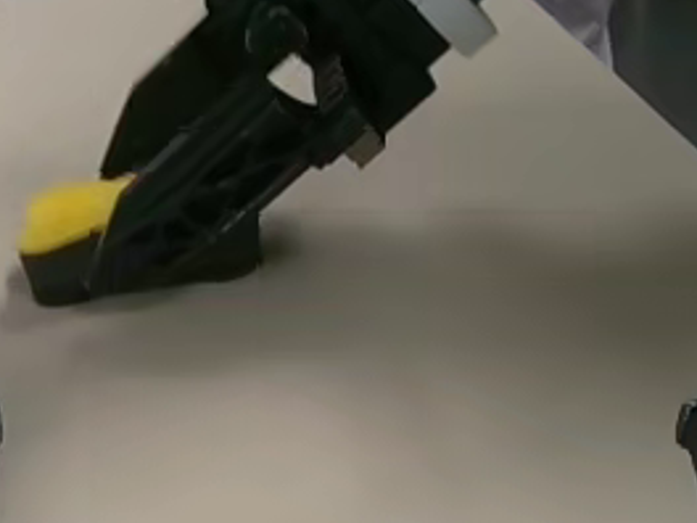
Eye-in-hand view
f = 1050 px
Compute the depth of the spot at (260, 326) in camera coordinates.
0.269 metres
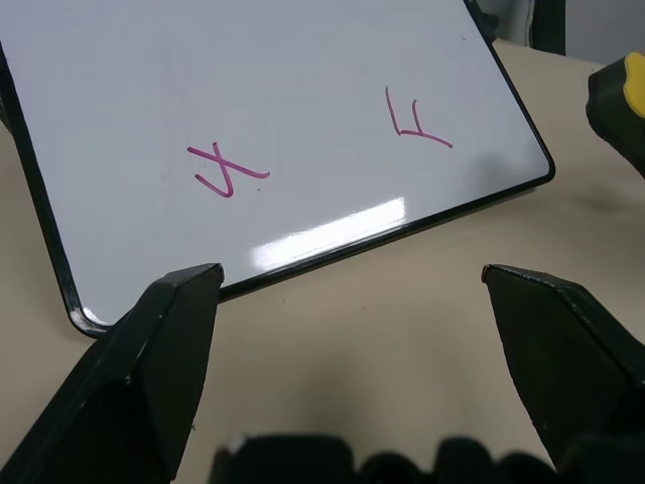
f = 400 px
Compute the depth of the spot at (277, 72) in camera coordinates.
0.210 metres
